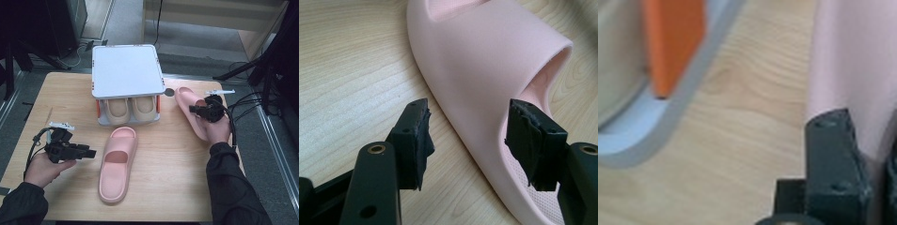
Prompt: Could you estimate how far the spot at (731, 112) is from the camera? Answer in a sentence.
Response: Measured from the camera, the spot at (731, 112) is 22.1 cm away.

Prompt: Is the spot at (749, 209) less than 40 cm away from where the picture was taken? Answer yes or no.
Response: Yes

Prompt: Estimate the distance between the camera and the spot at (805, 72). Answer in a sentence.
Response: The camera sees the spot at (805, 72) at a depth of 21.8 cm.

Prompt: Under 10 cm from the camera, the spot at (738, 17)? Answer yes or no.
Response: No

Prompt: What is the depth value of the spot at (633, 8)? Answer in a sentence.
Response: The spot at (633, 8) lies at roughly 21.2 cm from the camera.

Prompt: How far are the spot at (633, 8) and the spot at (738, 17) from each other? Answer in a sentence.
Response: The Euclidean distance from the spot at (633, 8) to the spot at (738, 17) measures 5.6 cm.

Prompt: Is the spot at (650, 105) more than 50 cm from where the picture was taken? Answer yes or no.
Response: No

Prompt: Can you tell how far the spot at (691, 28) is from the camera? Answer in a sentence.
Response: The z-distance from the camera to the spot at (691, 28) is 22.2 cm.

